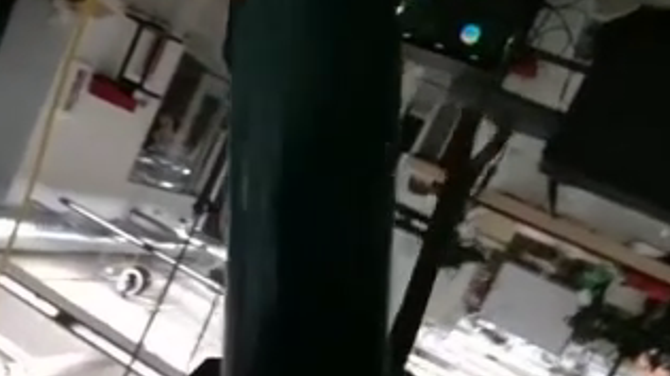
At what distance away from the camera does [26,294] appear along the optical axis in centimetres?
396.3

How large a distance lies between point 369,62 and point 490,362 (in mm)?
3594

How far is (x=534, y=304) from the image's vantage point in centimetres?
321.8

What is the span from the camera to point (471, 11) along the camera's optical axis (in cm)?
247.1

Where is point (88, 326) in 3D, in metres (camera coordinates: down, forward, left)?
(0.835, 3.970, 1.499)

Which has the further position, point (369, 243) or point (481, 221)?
point (481, 221)

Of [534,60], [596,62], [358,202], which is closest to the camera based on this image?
[358,202]

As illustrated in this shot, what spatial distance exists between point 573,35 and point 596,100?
35.1 cm

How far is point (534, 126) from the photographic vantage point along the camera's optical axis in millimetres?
2604

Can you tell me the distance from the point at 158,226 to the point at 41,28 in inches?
67.33

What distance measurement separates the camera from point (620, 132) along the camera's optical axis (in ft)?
7.441

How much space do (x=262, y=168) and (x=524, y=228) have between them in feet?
8.675

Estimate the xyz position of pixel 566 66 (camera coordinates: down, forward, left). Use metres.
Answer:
(-0.414, 2.621, -0.791)

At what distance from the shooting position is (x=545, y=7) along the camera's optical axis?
2.506 metres

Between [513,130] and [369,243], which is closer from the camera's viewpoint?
[369,243]

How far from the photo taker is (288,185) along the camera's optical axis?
0.262 feet

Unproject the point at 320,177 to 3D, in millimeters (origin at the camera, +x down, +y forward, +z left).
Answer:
(-1, 80, 2)

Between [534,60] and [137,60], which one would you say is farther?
[137,60]

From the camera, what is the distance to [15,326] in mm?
3963

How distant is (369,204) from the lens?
8.2 cm

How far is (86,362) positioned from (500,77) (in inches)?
112.31

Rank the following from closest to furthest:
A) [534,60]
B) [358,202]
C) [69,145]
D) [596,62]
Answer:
[358,202] → [596,62] → [534,60] → [69,145]

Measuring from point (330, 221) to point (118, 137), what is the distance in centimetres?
526.2
